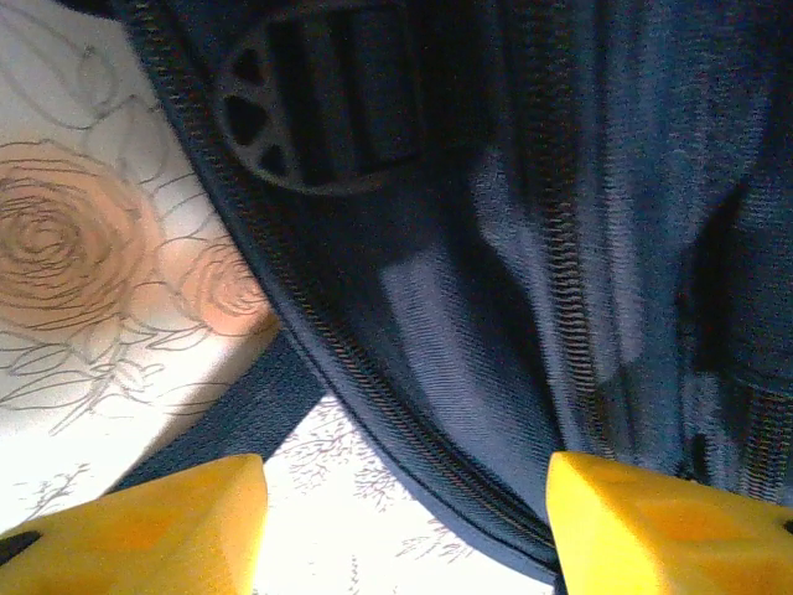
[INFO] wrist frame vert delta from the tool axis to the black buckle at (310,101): up 6.6 centimetres
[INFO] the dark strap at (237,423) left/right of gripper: left
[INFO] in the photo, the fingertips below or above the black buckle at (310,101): below
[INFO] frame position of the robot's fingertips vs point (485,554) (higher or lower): higher
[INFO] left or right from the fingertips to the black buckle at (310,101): left
